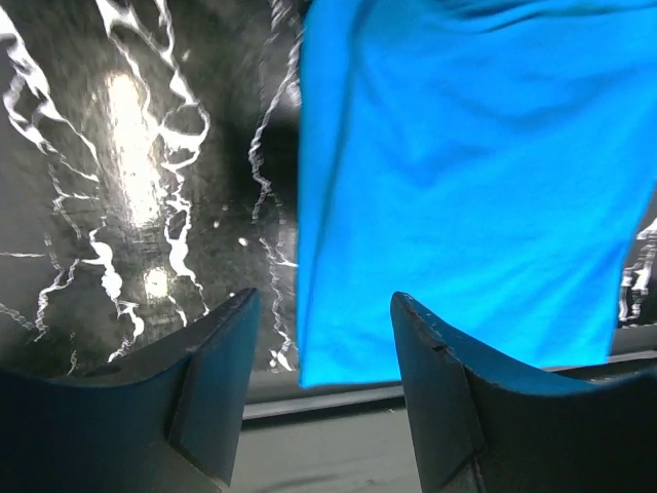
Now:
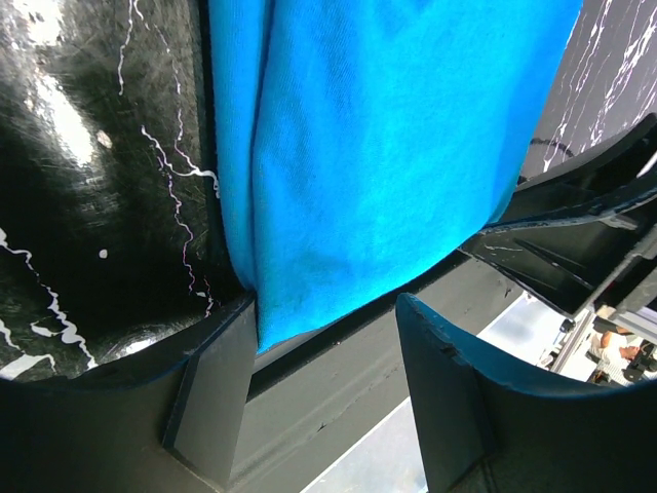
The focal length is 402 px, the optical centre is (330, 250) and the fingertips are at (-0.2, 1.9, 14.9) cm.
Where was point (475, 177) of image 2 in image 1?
[541, 303]
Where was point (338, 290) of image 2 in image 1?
[372, 356]
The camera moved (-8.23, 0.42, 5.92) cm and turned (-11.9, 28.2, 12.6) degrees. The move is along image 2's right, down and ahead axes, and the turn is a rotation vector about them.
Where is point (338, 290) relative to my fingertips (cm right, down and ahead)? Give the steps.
In image 1: (372, 356)
Lens distortion: small
With the camera's turn undone = (372, 356) rotated by (11.9, -28.2, -12.6) degrees = (183, 284)
Disparity in x = 183 - 338 = -155 px
Pixels from centre = 183 - 330 = -147 px
Depth = (focal length * move right - pixels from centre * move ahead) / disparity = (402 * (-8.23) - (-147) * 5.92) / (-155) = (-3308.46 - (-870.24)) / (-155) = -2438.22 / (-155) = 15.7 cm
Right of the camera = (x - centre x) * depth / focal length = (338 - 330) * 15.7 / 402 = 0.3 cm
Down from the camera = (y - centre y) * depth / focal length = (290 - 250) * 15.7 / 402 = 1.6 cm
Offset = (right, down, depth) - fingertips = (0.3, 1.6, 15.7) - (-0.2, 1.9, 14.9) = (0.5, -0.3, 0.8) cm
Between the fingers? maybe
